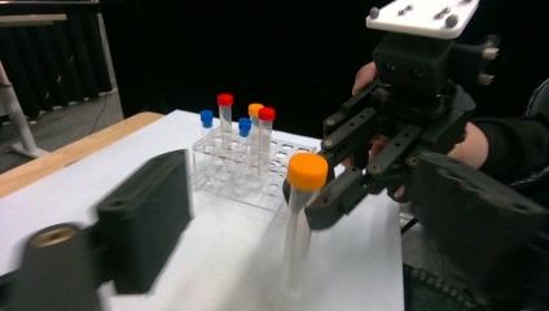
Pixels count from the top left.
(1) Please tell me the depth of the surface at (272, 280) as seen from the camera. Use centimetres.
Solution: Roughly 29.0 cm.
(2) Does the surface at (49, 55) appear closer to the camera than the surface at (201, 219) in this picture? True or false?
Solution: False.
(3) Camera-to-surface at (272, 214) range in centimetres?
Solution: Roughly 37.7 cm.
(4) Can you tell how far the surface at (459, 235) is from the camera in centimetres?
Solution: Roughly 6.8 cm.
(5) how far apart the surface at (201, 219) and the surface at (272, 214)
Use centimetres.
Solution: Roughly 9.3 cm.
(6) Is the separation between the surface at (233, 149) and the camera under 20 cm? True or false?
Solution: False.
